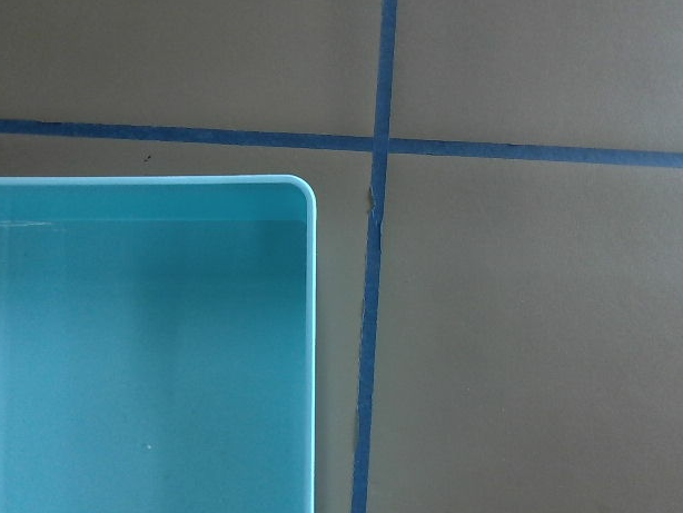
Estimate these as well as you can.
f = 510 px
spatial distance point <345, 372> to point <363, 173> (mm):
137
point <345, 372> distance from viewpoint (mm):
351
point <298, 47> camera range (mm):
361
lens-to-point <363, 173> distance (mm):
356
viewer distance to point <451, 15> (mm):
358
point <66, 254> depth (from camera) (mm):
359
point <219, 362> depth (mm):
352
